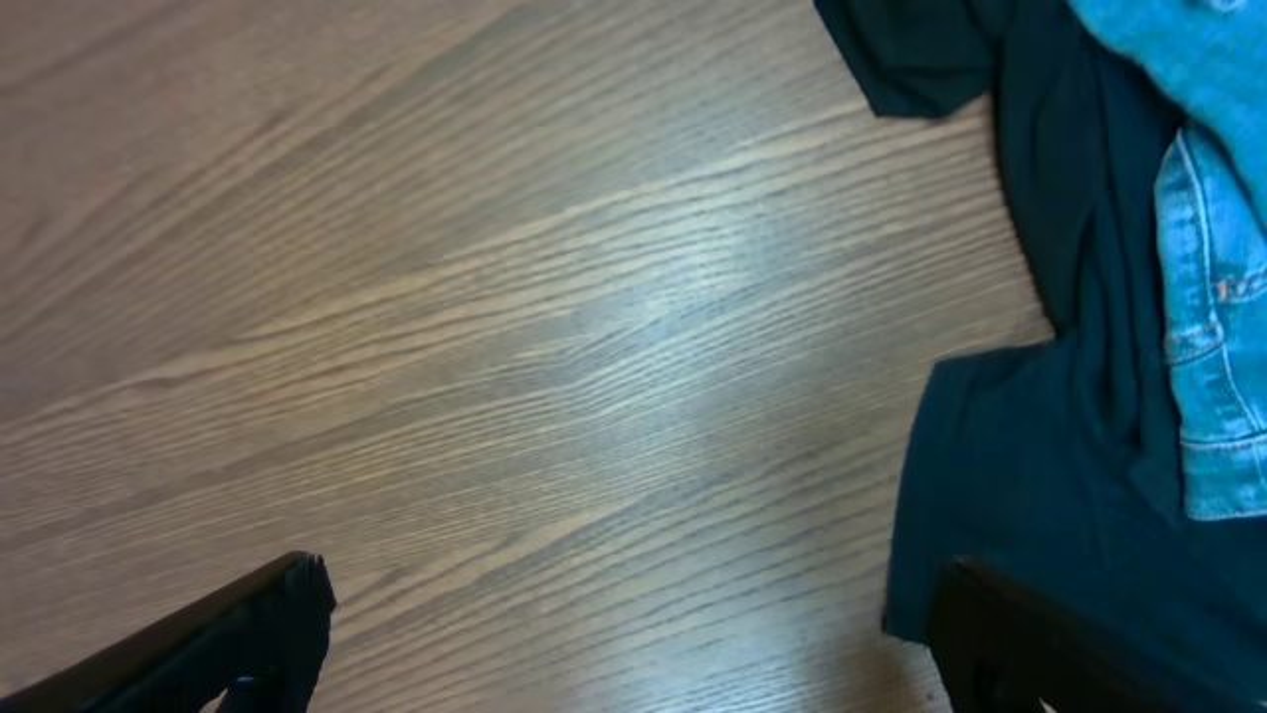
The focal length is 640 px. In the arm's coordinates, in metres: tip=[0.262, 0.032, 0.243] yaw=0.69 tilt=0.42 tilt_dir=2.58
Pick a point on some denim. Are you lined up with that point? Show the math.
Denim: pixel (1212, 240)
Spot straight below the gripper: (696, 405)
Error right in the picture ≈ 0.209 m
Error up in the picture ≈ 0.077 m
Picture right, in the arm's axes = (cos(yaw), sin(yaw)) = (cos(0.69), sin(0.69)) = (0.771, 0.637)
Picture up, in the arm's axes = (-sin(yaw), cos(yaw)) = (-0.637, 0.771)
Move = error right · picture right + error up · picture up = 0.209 · (0.771, 0.637) + 0.077 · (-0.637, 0.771) = (0.112, 0.193) m
New position = tip + move = (0.262, 0.032) + (0.112, 0.193) = (0.374, 0.225) m
Distance to move = √(0.112² + 0.193²) = 0.223 m
Lined up (within 0.02 m)? 0.223 ≥ 0.02, so no
